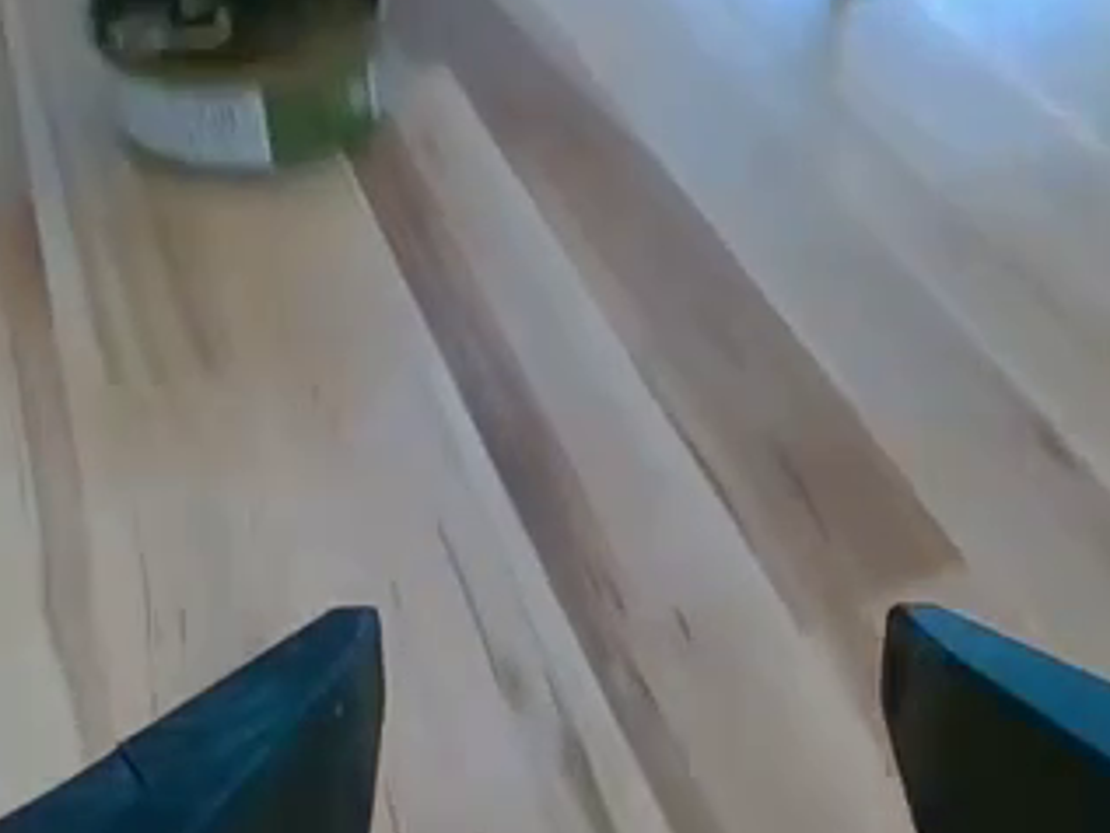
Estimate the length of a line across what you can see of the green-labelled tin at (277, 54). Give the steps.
Actual span ≈ 7.4 cm
Edge pixels: (121, 95), (375, 29)
Span in the image = √((375 - 121)² + (95 - 29)²) = 262 px
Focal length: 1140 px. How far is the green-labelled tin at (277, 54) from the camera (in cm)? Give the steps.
Distance from the camera = focal length × actual span / span in the image = 1140 × 7.4 / 262 = 32.2 cm
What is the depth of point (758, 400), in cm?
27.7
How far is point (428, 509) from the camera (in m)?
0.251
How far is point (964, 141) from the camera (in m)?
0.355
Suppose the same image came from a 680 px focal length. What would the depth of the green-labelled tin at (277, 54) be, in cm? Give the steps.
Distance from the camera = focal length × actual span / span in the image = 680 × 7.4 / 262 = 19.2 cm
